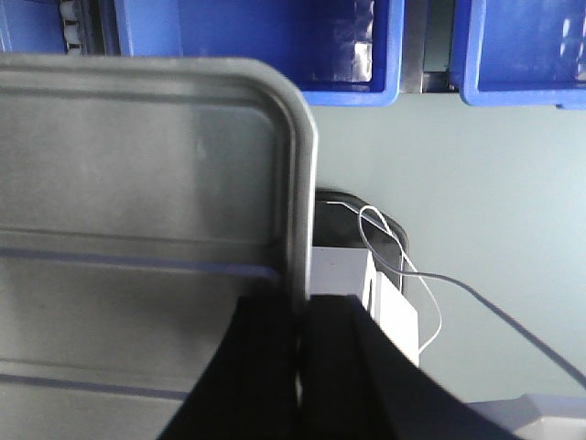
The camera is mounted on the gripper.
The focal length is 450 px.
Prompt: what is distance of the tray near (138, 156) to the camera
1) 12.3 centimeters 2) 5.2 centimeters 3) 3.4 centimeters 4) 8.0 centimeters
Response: 1

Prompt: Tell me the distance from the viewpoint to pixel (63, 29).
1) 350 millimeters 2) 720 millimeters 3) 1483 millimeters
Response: 2

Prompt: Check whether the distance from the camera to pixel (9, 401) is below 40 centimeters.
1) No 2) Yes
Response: 2

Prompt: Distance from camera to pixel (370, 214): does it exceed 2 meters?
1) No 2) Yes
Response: 1

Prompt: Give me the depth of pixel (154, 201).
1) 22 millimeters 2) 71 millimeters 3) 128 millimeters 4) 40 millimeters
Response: 3

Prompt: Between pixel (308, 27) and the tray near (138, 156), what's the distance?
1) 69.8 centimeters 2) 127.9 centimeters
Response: 1

